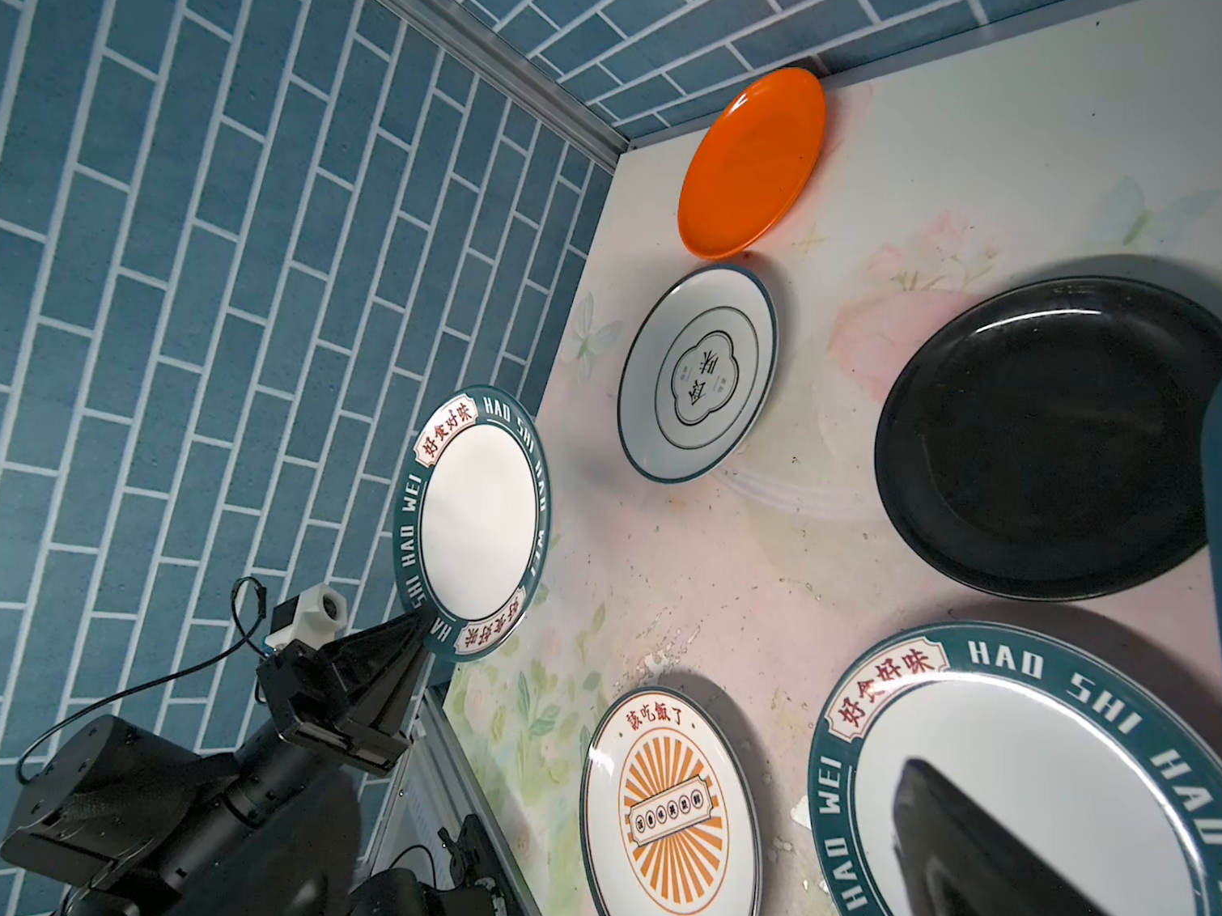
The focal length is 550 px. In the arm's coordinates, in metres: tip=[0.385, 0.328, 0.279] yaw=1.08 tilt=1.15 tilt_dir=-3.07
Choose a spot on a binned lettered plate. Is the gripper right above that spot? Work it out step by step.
Binned lettered plate: at (671, 833)
Spot straight below the gripper: (1040, 756)
Error right in the picture ~ -0.245 m
Error up in the picture ~ -0.051 m
Picture right, in the arm's axes = (cos(yaw), sin(yaw)) = (cos(1.08), sin(1.08)) = (0.471, 0.882)
Picture up, in the arm's axes = (-sin(yaw), cos(yaw)) = (-0.882, 0.471)
Move = error right * picture right + error up * picture up = -0.245 * (0.471, 0.882) + (-0.051) * (-0.882, 0.471) = (-0.070, -0.240) m
New position = tip + move = (0.385, 0.328) + (-0.070, -0.240) = (0.315, 0.088) m
Distance to move = sqrt((-0.070)**2 + (-0.240)**2) = 0.250 m
Lined up (within 0.02 m)? 0.250 >= 0.02, so no
